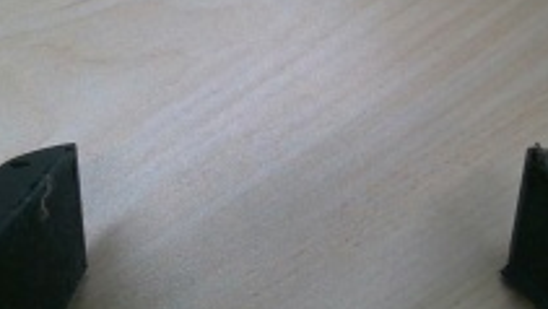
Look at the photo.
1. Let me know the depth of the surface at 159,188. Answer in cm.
Estimated at 10.9 cm.
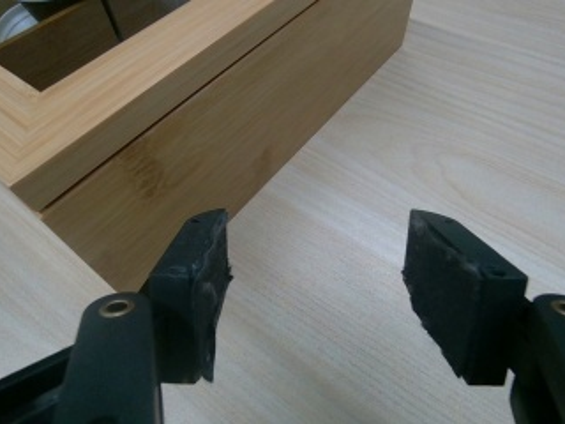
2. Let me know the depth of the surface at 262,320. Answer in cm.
Estimated at 15.7 cm.
